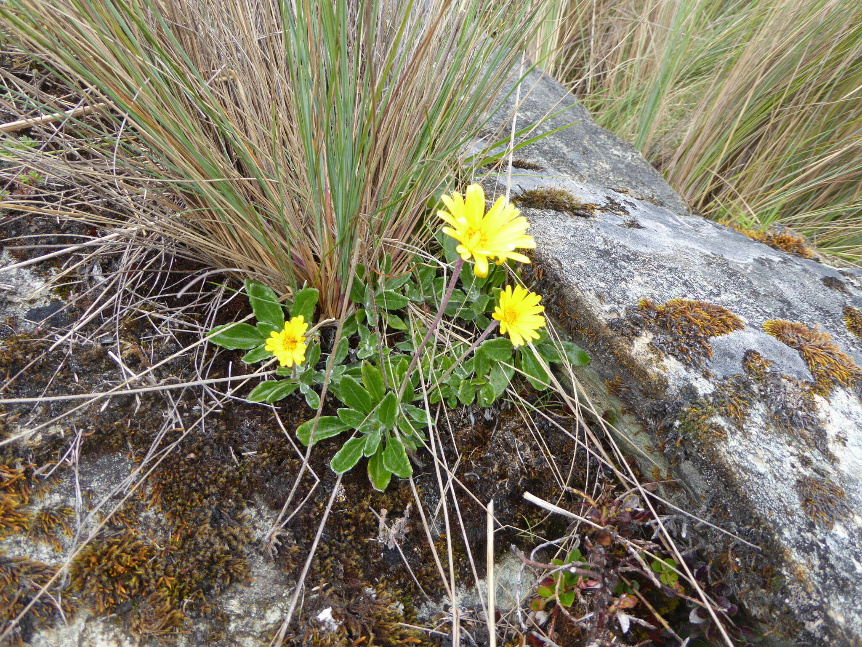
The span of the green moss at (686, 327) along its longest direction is 85 mm.
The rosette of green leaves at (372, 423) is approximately 90 mm in width.
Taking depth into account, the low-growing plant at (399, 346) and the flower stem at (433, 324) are 127 mm apart.
